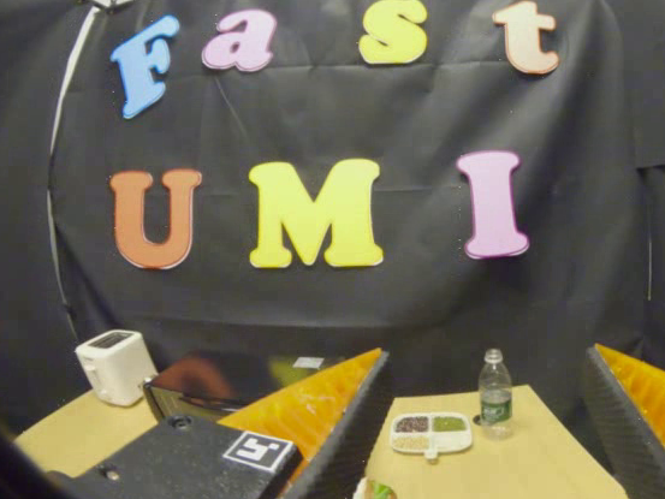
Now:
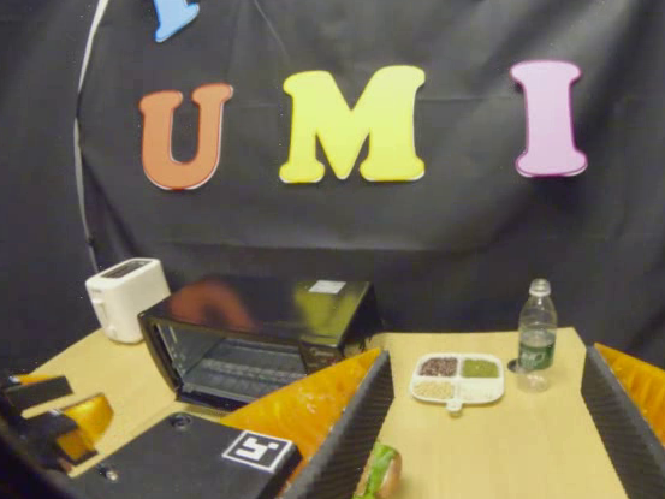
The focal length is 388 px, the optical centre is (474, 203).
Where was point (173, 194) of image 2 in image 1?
[148, 272]
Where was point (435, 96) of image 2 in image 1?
[390, 188]
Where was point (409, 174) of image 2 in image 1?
[369, 260]
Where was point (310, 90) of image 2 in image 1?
[275, 181]
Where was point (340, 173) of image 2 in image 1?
[306, 260]
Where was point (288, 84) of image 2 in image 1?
[253, 174]
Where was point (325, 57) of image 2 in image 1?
[287, 148]
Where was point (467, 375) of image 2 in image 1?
[438, 430]
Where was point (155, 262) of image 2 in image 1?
[137, 335]
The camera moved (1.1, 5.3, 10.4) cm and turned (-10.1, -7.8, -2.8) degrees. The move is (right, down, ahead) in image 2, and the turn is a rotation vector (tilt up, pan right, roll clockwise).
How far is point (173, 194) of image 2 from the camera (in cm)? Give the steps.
Match in image 1: (148, 272)
Lens distortion: too large to triangulate
Depth ≈ 78.6 cm
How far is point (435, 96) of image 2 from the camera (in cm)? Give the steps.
Match in image 1: (390, 188)
Lens distortion: too large to triangulate
Depth ≈ 85.1 cm
